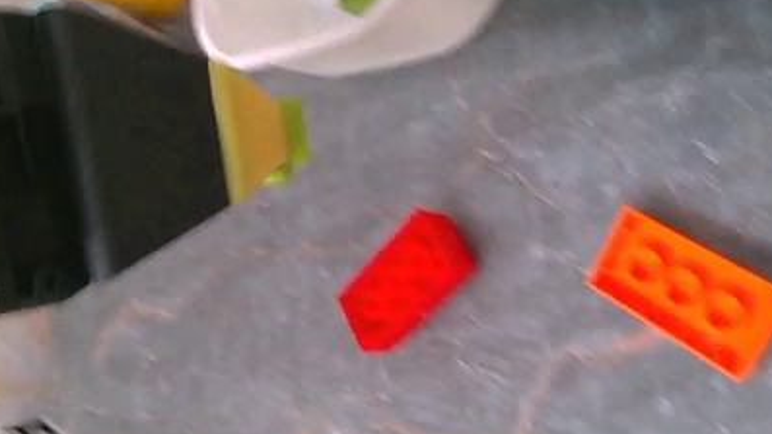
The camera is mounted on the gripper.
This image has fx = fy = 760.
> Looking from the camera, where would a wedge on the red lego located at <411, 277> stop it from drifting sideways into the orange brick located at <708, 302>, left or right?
Right
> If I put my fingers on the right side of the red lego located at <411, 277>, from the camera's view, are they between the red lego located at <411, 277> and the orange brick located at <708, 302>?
Yes
